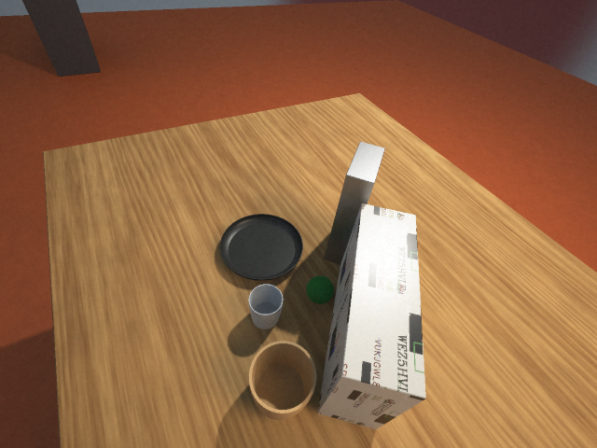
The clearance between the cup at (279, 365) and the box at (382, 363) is 1.4 cm.
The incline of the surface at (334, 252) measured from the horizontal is 90°.
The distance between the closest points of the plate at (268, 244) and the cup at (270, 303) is 3.4 cm.
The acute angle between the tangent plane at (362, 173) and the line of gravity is 90°.
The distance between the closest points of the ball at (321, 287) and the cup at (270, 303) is 4.8 cm.
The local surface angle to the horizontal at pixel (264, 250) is 0°.
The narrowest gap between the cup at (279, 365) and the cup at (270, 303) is 4.4 cm.
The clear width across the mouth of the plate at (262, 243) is 14.7 cm.
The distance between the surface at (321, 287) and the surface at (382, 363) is 19.6 cm.
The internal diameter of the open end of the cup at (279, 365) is 7.4 cm.
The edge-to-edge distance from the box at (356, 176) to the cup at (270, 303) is 12.9 cm.
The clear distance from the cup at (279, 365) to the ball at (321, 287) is 9.4 cm.
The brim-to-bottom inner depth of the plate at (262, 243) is 1.4 cm.
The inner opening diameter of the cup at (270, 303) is 4.7 cm.
